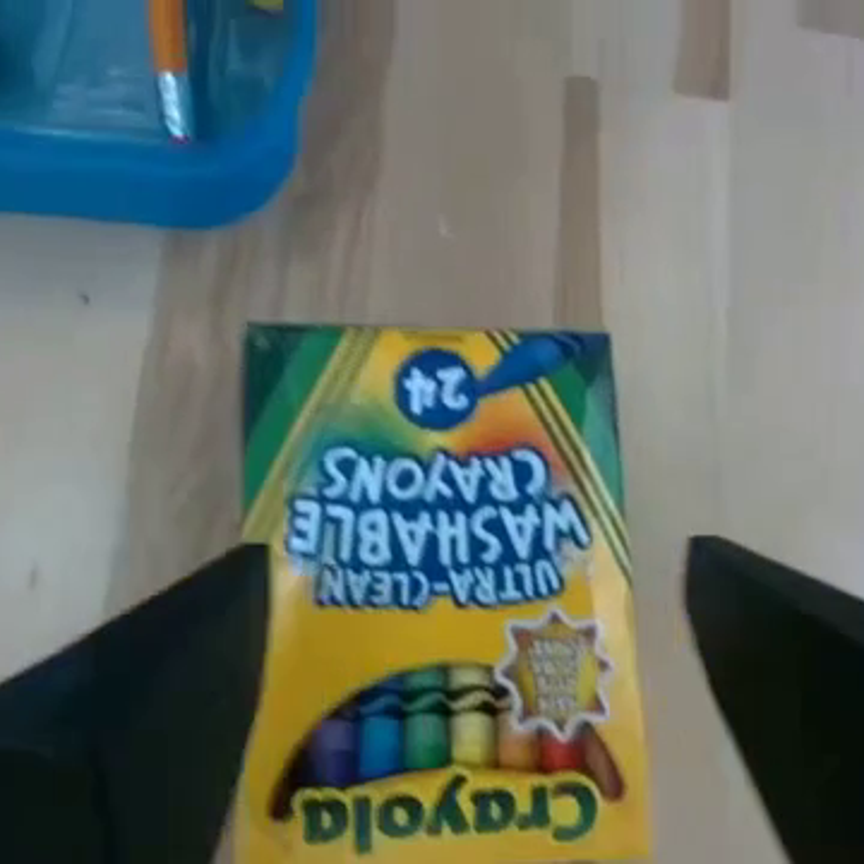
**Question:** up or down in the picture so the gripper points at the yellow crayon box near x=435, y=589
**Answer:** down

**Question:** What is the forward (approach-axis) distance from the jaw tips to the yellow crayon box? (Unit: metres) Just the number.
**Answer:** 0.022

